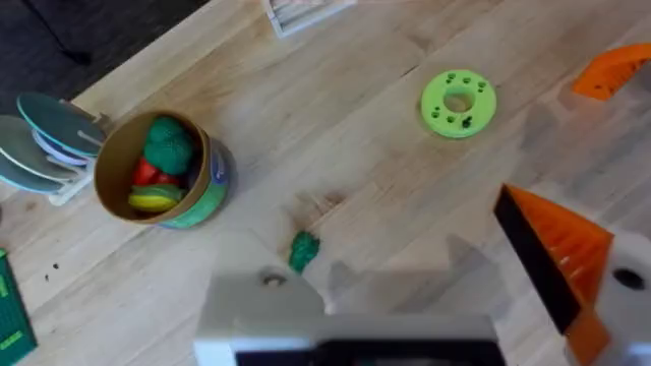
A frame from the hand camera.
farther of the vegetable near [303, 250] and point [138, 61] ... Point [138, 61]
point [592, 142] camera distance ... 43.4 cm
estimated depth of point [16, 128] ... 47.9 cm
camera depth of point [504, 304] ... 40.1 cm
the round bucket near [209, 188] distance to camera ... 42.7 cm
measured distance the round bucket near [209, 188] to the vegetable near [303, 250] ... 13.1 cm
